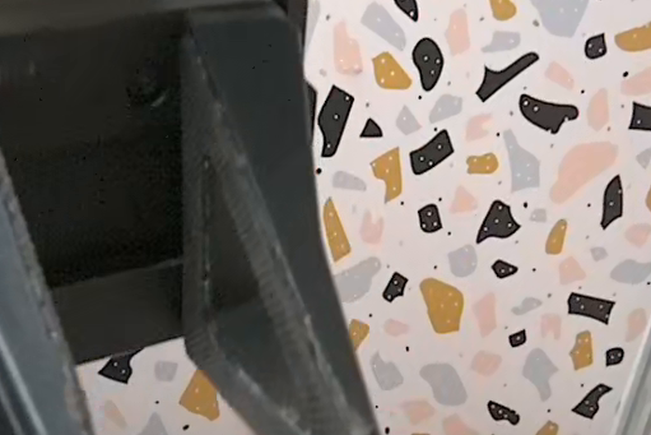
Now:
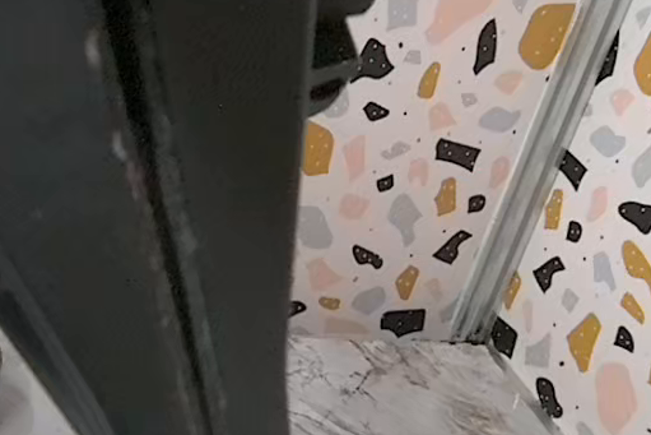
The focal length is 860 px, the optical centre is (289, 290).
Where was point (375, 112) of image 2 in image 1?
[503, 270]
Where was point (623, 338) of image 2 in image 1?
out of view
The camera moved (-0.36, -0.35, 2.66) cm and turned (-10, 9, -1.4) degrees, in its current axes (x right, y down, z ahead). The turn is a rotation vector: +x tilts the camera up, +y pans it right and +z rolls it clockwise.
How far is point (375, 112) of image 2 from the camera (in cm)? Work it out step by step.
Same point in image 1: (503, 270)
Lens distortion: small, but non-square pixels can throw off triangulation
Depth ≈ 83.7 cm
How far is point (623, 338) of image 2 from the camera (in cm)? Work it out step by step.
Same point in image 1: out of view, so can't triangulate
Depth ≈ 80.7 cm
